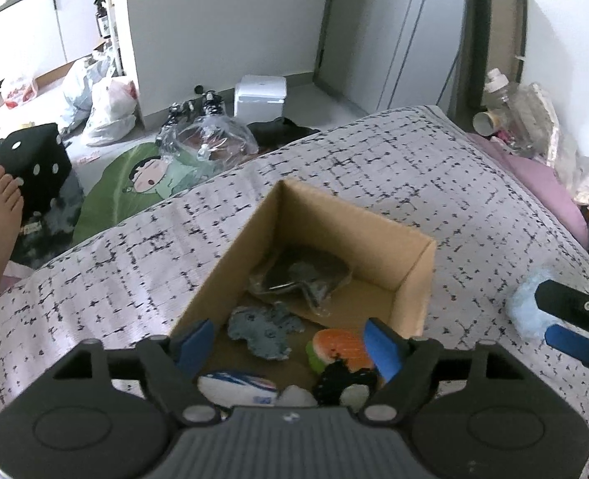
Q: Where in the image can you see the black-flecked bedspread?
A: (136, 271)
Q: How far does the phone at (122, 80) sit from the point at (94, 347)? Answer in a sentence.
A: I don't see the phone anywhere in the frame.
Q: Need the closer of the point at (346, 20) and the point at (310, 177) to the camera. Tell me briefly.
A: The point at (310, 177).
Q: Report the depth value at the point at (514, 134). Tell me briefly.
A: Roughly 59.3cm.
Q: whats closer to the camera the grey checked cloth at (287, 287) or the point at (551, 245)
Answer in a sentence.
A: I can't spot any grey checked cloth.
